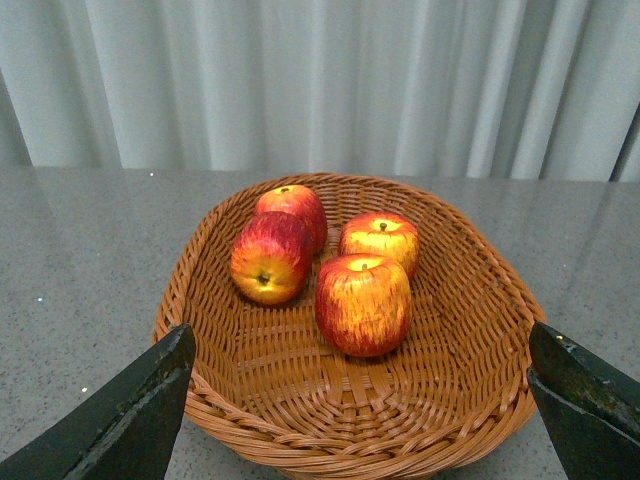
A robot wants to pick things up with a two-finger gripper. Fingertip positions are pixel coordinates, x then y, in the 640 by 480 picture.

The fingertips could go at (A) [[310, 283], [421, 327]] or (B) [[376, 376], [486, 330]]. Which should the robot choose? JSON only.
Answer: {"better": "A", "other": "misses"}

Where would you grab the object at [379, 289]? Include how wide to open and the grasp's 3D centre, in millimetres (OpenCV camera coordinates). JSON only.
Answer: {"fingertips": [[300, 300], [426, 311]], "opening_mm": 89, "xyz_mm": [30, 42, 282]}

